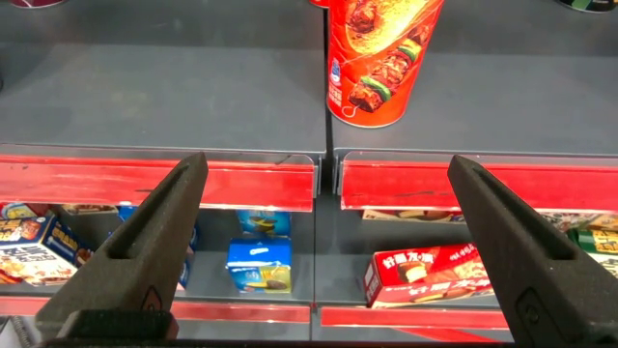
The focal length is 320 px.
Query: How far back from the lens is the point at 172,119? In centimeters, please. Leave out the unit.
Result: 25.6
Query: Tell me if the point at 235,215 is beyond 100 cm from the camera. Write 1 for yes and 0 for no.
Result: 0
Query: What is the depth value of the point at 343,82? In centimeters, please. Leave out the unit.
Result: 22.4
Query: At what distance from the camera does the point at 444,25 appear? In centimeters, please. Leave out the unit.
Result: 32.8
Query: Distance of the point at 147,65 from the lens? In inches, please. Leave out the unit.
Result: 11.8
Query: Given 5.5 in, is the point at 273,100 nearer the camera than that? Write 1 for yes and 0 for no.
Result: 0
